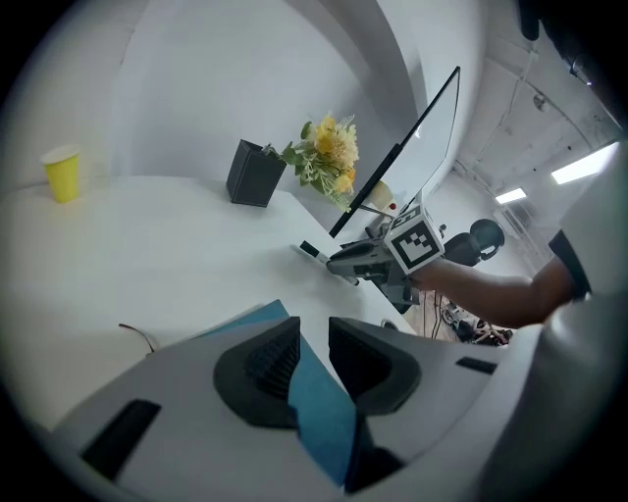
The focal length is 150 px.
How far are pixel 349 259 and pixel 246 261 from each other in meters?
0.173

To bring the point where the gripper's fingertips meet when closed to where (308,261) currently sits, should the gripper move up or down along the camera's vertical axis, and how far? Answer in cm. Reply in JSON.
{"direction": "up", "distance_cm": 2.6}

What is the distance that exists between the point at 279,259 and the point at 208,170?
0.459 meters

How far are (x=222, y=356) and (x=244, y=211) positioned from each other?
29.5 cm

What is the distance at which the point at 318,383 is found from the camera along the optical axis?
12.8cm

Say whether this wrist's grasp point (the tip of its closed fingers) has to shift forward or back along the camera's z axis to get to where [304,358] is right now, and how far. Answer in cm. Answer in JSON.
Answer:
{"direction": "forward", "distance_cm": 3.3}

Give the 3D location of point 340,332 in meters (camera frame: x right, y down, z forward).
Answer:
(0.017, 0.055, 0.086)

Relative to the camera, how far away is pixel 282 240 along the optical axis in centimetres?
29.3

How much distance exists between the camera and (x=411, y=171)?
771mm

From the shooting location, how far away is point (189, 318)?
0.118 metres

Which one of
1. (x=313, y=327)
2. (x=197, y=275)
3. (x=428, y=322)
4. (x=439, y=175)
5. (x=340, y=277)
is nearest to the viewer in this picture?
(x=197, y=275)

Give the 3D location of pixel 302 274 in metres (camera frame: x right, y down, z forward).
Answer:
(-0.019, 0.047, 0.258)

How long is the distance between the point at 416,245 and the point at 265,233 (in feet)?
0.845

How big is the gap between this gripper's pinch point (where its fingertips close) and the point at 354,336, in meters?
0.042

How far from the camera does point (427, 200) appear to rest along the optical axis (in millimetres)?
4055

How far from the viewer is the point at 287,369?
0.264ft

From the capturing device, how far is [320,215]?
1.141 m

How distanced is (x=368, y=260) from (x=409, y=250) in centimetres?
6.6

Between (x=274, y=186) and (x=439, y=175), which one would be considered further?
(x=439, y=175)

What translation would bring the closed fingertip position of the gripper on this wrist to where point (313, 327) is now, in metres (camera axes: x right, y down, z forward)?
(-0.008, 0.061, 0.082)

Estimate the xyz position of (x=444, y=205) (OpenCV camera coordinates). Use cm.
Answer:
(421.6, -135.0, 371.5)

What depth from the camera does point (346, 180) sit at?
0.256m

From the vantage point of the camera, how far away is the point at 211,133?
0.337m

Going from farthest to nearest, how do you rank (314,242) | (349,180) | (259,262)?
(314,242) > (349,180) > (259,262)

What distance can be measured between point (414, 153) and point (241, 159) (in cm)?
82.9

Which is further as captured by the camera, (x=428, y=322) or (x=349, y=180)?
(x=428, y=322)

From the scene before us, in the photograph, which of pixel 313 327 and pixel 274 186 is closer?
pixel 313 327
